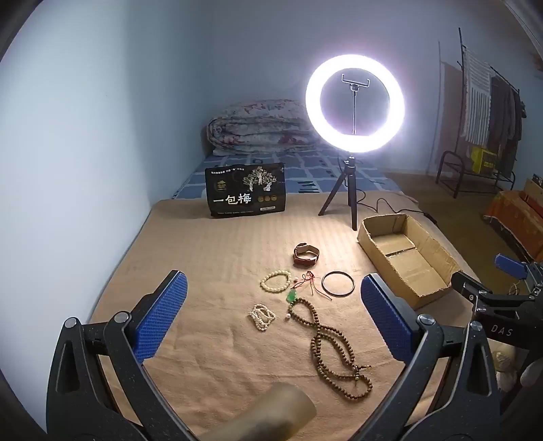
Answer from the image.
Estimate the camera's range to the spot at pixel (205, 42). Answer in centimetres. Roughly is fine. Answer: Around 104 cm
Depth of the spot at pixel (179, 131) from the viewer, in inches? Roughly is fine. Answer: Around 34 in
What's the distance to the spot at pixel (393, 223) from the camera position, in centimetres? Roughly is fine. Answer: Around 51 cm
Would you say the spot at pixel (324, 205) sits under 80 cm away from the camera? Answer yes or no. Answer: Yes
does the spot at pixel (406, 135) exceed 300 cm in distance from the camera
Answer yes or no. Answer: No
